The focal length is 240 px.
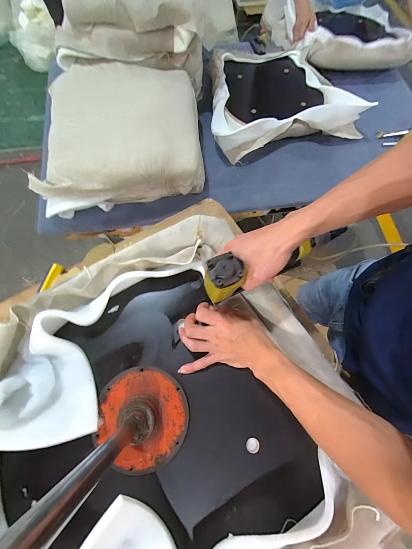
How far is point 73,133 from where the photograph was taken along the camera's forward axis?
0.776 m

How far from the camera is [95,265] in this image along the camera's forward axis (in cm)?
44.1

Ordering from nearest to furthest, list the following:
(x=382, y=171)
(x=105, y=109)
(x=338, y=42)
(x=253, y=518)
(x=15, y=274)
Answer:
(x=382, y=171) → (x=253, y=518) → (x=105, y=109) → (x=338, y=42) → (x=15, y=274)

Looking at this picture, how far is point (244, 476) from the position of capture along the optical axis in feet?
1.185

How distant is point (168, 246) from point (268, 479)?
0.411 metres

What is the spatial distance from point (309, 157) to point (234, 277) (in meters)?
0.934

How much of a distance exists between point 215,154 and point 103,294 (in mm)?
794

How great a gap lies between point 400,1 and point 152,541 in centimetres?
256.1

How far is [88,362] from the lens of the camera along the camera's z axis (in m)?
0.393

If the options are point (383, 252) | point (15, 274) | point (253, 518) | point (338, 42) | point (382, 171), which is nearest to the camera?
point (382, 171)

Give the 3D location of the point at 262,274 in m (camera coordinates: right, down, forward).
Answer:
(0.076, 0.000, 0.328)

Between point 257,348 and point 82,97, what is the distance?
93.4cm

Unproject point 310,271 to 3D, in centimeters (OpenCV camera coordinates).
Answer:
(45.3, -1.2, 105.1)

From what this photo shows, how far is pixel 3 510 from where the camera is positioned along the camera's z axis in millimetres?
326

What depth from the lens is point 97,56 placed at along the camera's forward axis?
36.03 inches

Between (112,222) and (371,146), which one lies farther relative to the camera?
(371,146)

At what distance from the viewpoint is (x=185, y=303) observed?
449mm

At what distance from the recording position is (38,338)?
362 millimetres

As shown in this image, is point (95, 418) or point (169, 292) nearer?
point (95, 418)

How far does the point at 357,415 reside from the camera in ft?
0.933

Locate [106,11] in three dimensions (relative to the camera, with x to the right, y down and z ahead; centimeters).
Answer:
(-34.0, -89.8, 82.5)

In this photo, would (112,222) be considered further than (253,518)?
Yes

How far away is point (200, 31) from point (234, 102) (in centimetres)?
25.0
